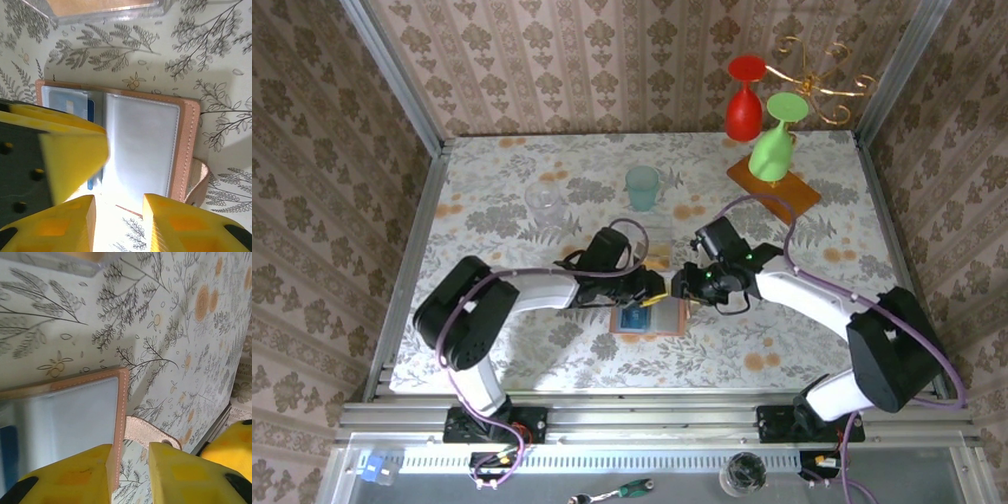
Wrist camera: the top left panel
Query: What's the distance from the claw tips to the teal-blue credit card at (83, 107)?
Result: 9.7 cm
